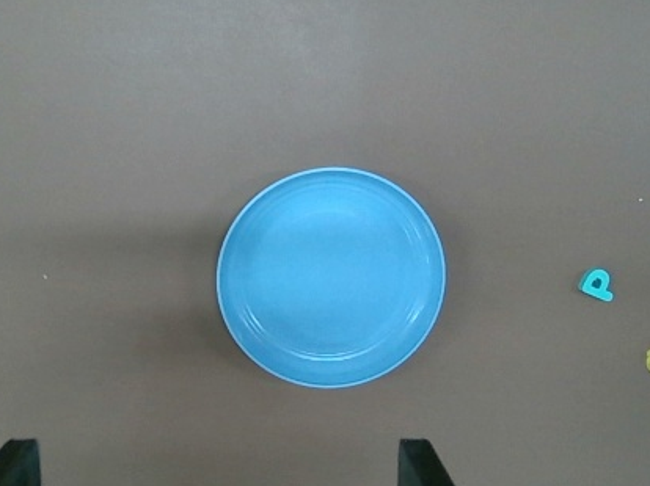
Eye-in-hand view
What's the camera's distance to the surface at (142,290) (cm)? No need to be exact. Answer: 53 centimetres
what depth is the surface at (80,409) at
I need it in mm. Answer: 546 millimetres
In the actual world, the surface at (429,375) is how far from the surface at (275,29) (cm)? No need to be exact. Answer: 34 centimetres
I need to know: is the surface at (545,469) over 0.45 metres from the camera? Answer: yes
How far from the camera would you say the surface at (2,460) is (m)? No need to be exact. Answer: 0.13 metres
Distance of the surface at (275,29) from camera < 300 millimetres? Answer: no
